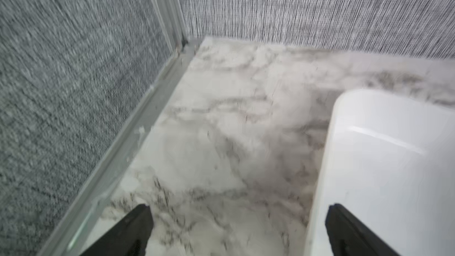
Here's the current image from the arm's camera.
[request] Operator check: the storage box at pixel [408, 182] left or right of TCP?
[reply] right
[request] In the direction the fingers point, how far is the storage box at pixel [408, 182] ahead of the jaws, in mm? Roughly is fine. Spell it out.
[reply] ninety-eight millimetres
